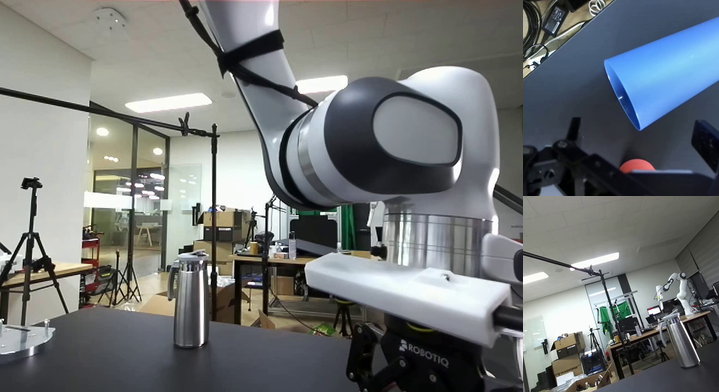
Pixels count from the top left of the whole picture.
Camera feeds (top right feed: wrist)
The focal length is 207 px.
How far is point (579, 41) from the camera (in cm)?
26.4
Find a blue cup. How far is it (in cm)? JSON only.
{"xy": [683, 67], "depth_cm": 20.7}
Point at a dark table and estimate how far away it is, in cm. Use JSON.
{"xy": [544, 93], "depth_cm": 27.8}
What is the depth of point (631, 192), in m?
0.073
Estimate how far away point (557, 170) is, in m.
0.115
